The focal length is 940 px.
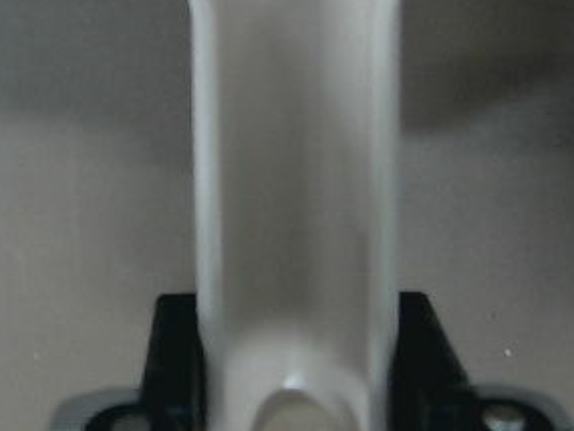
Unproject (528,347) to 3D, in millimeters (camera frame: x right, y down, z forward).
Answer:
(56, 31, 230)

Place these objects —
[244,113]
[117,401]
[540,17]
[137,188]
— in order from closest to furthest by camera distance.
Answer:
[117,401] → [244,113] → [540,17] → [137,188]

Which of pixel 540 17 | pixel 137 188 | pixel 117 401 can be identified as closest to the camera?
pixel 117 401

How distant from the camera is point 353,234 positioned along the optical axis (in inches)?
6.12

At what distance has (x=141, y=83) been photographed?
0.677 ft

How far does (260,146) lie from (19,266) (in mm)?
99

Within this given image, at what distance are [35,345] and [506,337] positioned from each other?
115 mm

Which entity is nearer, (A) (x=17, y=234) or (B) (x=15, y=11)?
(B) (x=15, y=11)

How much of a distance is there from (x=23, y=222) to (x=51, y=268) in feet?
0.044

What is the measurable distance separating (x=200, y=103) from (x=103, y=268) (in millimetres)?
85

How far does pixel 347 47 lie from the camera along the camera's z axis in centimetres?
15.1

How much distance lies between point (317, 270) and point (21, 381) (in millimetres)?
116

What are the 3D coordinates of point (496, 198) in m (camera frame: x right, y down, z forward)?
(0.047, -0.004, 0.214)

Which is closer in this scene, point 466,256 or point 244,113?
point 244,113

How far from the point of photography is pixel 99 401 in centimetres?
11.7

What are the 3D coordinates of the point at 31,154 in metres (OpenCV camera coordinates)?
(-0.059, -0.014, 0.215)

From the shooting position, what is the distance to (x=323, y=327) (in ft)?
0.520

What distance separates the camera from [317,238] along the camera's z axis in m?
0.157

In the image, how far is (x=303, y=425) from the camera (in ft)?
0.516

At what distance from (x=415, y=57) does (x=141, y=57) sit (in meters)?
0.059

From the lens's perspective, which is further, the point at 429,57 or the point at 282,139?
the point at 429,57

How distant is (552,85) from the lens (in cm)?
20.3

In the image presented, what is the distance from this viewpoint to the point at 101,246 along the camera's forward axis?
22.4 centimetres
